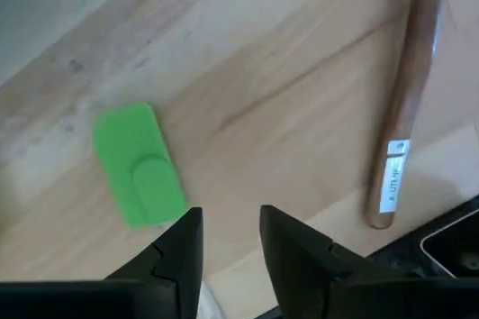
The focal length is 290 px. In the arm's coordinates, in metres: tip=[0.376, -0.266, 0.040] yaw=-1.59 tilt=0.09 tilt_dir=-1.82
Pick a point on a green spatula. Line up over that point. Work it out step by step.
Green spatula: pixel (140, 177)
Going straight down, the gripper lands at: (216, 175)
Offset right in the picture: about -0.036 m
Offset up in the picture: about 0.002 m
Picture right, in the arm's axes = (cos(yaw), sin(yaw)) = (cos(-1.59), sin(-1.59)) = (-0.019, -1.000)
Picture up, in the arm's axes = (-sin(yaw), cos(yaw)) = (1.000, -0.019)
Move = offset right * picture right + offset up * picture up = -0.036 * (-0.019, -1.000) + 0.002 * (1.000, -0.019) = (0.003, 0.036) m
Target = tip + move = (0.376, -0.266) + (0.003, 0.036) = (0.379, -0.230) m
Length of the move = sqrt(0.003^2 + 0.036^2) = 0.036 m
Lined up before the move (within 0.02 m)? 0.036 >= 0.02, so no
